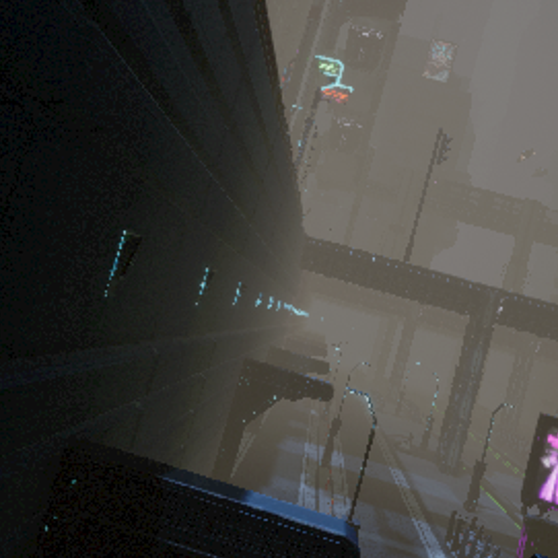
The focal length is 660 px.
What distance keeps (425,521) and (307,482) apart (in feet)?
17.5

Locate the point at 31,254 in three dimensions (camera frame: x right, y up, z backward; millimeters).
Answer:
(-2271, 240, -6061)

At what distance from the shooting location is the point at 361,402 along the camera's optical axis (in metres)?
70.2

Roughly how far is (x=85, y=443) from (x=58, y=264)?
102 inches

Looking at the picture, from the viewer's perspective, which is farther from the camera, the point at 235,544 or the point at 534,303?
the point at 534,303

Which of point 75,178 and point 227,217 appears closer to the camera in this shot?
point 75,178

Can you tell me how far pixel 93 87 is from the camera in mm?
5782

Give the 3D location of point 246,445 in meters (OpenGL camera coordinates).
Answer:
(-1.69, -8.39, -34.18)

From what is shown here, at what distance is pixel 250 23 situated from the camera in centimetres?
1089

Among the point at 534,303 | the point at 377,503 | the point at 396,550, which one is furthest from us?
the point at 534,303

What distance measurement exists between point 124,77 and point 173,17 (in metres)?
1.73

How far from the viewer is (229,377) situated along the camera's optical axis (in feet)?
74.1

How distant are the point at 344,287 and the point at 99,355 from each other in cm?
6957

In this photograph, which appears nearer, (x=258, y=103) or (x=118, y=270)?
(x=118, y=270)

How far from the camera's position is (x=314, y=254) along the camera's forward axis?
4313cm

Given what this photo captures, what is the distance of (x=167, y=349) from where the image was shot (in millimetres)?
12122

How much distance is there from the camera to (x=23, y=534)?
755cm

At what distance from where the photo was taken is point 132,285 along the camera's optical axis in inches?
370

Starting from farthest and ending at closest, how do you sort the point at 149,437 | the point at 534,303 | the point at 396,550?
the point at 534,303, the point at 396,550, the point at 149,437

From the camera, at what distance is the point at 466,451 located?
210 ft

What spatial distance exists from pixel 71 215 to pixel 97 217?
28.4 inches

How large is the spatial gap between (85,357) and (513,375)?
3051 inches

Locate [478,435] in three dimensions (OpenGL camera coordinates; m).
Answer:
(22.20, -17.23, -74.59)
